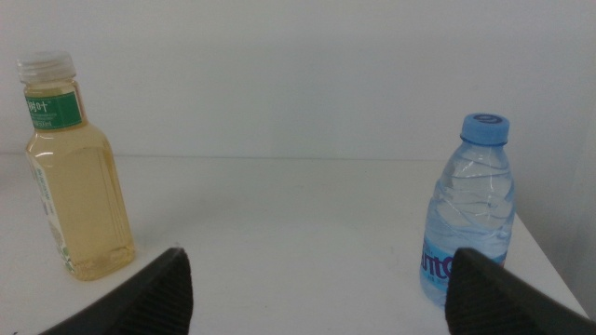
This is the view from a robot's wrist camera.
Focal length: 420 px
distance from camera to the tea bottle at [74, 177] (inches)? 13.9
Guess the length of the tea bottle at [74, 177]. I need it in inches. 8.2
